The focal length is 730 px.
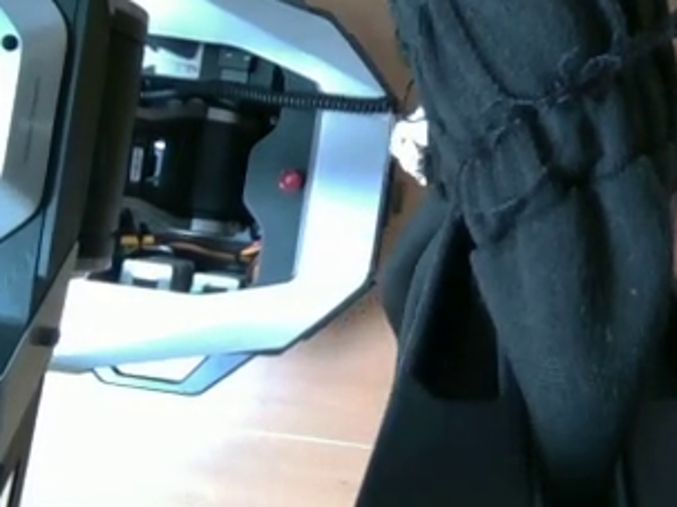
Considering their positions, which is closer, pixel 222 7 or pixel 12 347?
pixel 12 347

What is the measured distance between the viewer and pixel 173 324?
1.01 meters

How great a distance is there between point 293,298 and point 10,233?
23.02 inches

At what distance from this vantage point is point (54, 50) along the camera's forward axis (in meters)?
0.38

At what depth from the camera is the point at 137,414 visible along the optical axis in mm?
1287

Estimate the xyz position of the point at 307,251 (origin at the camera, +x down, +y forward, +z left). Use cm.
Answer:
(-0.4, 96.0, 3.5)

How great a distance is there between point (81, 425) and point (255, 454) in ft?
0.97

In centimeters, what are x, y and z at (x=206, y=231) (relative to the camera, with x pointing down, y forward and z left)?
(-3.3, 105.9, 17.6)

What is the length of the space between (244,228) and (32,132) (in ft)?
2.21

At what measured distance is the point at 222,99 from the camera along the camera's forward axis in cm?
103.0

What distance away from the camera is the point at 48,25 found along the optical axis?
1.245ft

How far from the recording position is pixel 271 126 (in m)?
1.02

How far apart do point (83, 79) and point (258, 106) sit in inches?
24.74

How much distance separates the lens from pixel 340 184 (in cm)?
94.6

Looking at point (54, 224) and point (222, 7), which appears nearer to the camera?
point (54, 224)

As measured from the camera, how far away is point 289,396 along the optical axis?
1228 mm

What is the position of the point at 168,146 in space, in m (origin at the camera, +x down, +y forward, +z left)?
(-0.146, 1.026, 0.222)

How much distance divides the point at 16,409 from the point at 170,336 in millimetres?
622

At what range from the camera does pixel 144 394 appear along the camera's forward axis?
1.28 meters

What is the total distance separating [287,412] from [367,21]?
0.65 meters
